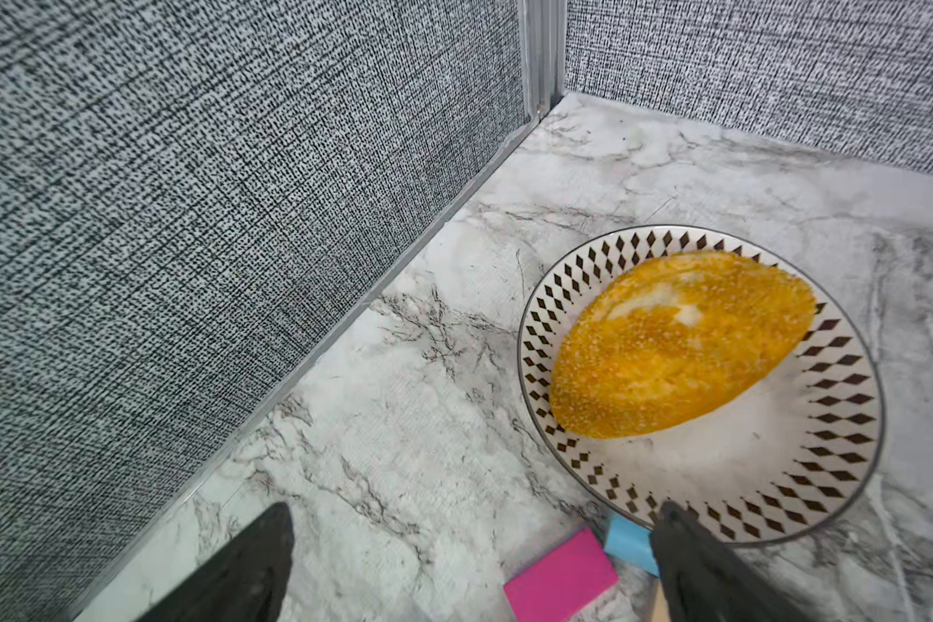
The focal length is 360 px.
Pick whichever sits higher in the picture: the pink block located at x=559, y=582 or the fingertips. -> In the picture, the fingertips appear higher than the pink block located at x=559, y=582.
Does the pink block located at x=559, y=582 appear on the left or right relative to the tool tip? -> Right for the pink block located at x=559, y=582.
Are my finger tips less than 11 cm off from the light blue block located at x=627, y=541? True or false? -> False.
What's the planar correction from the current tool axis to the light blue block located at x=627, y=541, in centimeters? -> It's 9 cm right and 10 cm down in the gripper's frame.
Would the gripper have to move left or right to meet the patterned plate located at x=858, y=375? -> The patterned plate located at x=858, y=375? right.
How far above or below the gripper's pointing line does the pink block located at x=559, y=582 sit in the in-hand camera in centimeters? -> Looks like 13 cm down.
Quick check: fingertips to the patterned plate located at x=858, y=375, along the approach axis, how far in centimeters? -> 11 cm from the fingertips.
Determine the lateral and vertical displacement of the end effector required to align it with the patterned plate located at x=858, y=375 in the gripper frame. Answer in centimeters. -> The alignment correction needed for the patterned plate located at x=858, y=375 in gripper coordinates is 23 cm right and 4 cm down.
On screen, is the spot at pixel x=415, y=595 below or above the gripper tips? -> In the 2D image, the spot at pixel x=415, y=595 is below the gripper tips.
